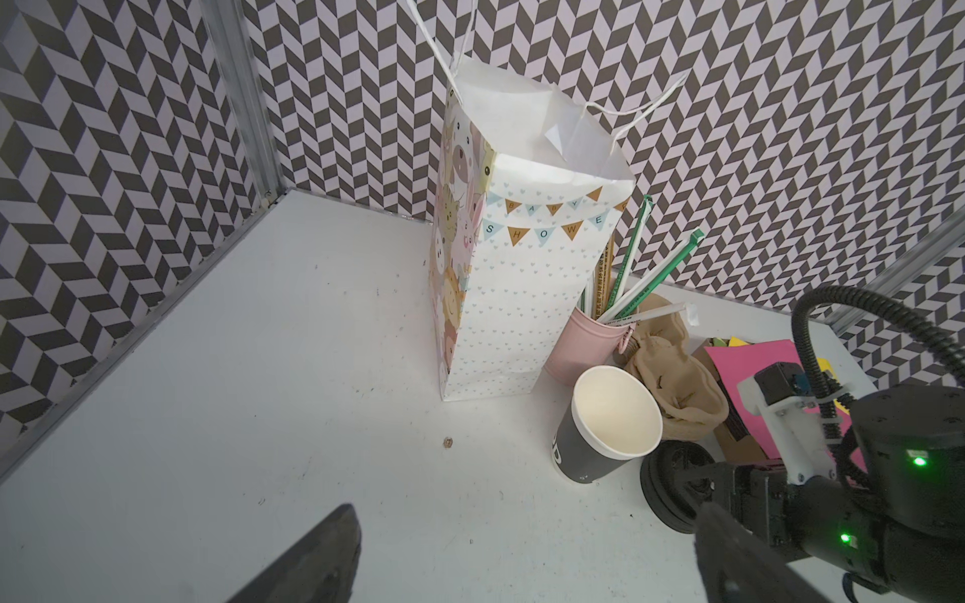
Tell me whether the white gift bag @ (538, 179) sits left of the fingers.
Answer: No.
Project the fingertip-to-white gift bag vector onto the approach axis: how long is it?
Answer: 0.181 metres.
